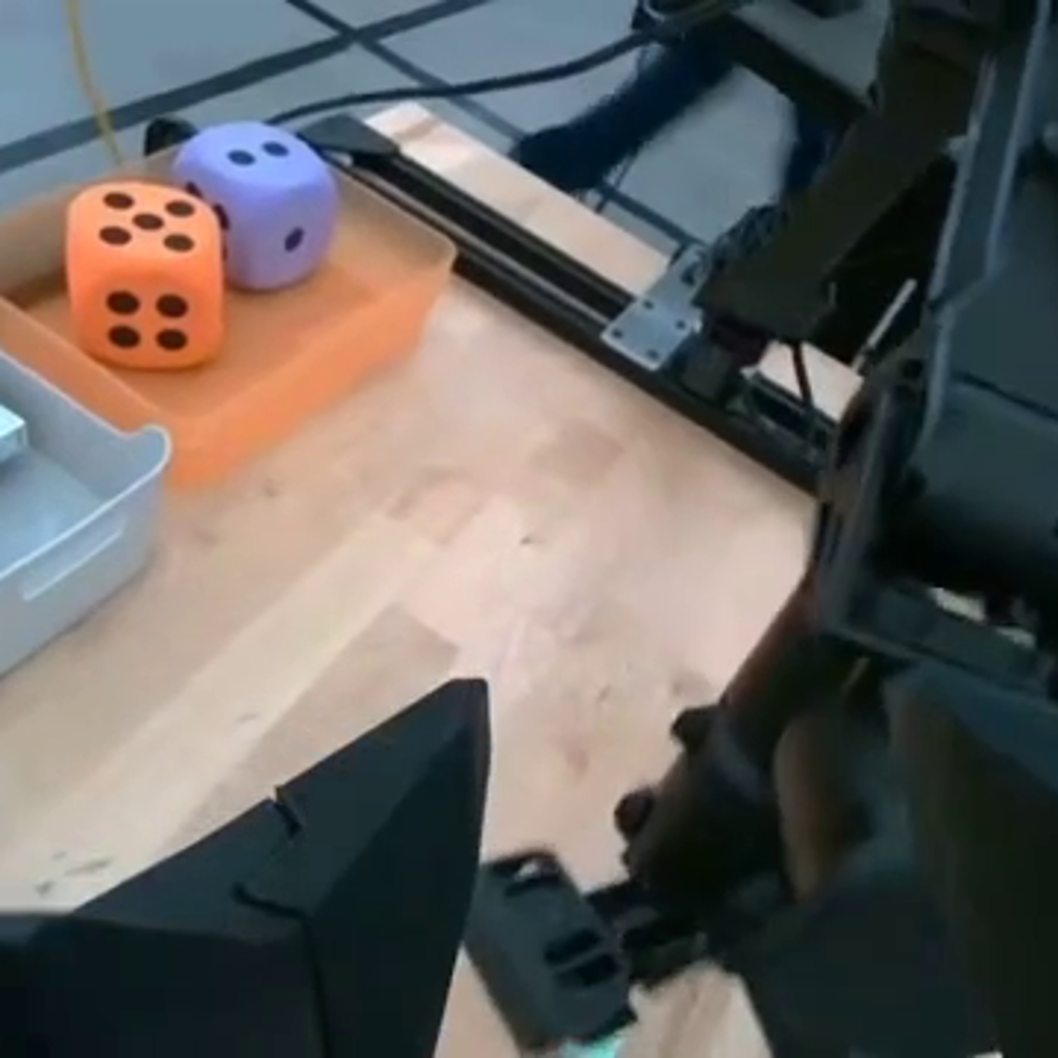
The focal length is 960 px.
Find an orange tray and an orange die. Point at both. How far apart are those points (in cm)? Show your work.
Orange tray: pixel (339, 336), depth ~ 56.6 cm
Orange die: pixel (142, 230), depth ~ 53.6 cm
Difference across the image ~ 11.8 cm
Depth difference = 56.6 - 53.6 = 3.0 cm
Straight-line distance = sqrt(difference across the image**2 + depth difference**2) = sqrt(11.8**2 + 3.0**2) = 12.2 cm
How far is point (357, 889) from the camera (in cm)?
6.7
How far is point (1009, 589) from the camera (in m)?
0.24
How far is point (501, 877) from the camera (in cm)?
27.1
